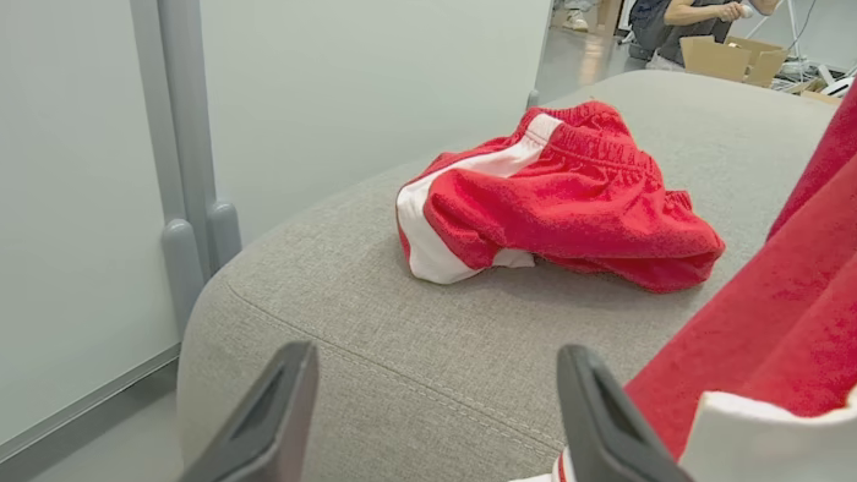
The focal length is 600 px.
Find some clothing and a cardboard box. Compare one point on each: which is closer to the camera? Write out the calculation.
Clothing: at (551, 195), depth: about 33.6 cm
Cardboard box: at (742, 60), depth: about 208.2 cm
Depths: 33.6 < 208.2
Closer to the camera: clothing
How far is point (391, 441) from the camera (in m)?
0.331
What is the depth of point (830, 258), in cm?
17.7
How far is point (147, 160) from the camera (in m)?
0.604
